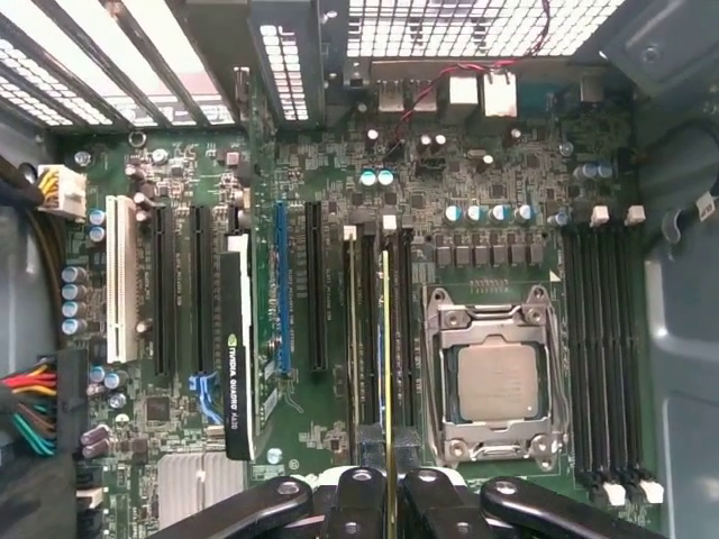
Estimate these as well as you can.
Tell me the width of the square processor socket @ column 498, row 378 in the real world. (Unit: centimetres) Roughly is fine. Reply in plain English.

A grasp on the square processor socket @ column 498, row 378 requires a jaw opening of about 4cm.

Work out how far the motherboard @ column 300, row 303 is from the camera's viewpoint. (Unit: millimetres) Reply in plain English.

The motherboard @ column 300, row 303 has a depth from the camera of 243mm.

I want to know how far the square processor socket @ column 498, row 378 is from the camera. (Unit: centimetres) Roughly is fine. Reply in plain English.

The estimated depth of the square processor socket @ column 498, row 378 from the camera is 24cm.

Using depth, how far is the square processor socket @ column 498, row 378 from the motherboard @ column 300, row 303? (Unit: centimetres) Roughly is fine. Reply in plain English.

The real-world distance between the square processor socket @ column 498, row 378 and the motherboard @ column 300, row 303 is approximately 11cm.

